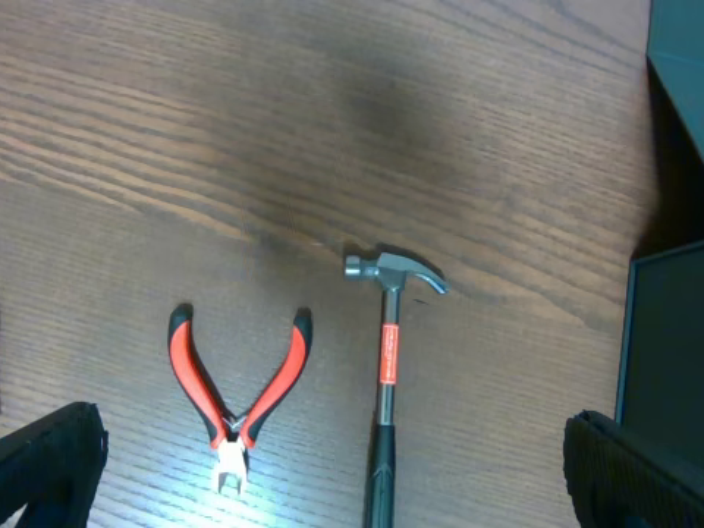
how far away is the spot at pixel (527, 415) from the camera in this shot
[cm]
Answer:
30.2
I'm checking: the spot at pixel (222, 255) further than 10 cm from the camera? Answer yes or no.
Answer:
Yes.
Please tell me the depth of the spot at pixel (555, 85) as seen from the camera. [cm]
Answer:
34.8
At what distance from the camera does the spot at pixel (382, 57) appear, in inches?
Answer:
13.2
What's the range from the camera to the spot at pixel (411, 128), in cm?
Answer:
32.8
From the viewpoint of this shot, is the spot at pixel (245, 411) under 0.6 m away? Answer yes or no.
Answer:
Yes.
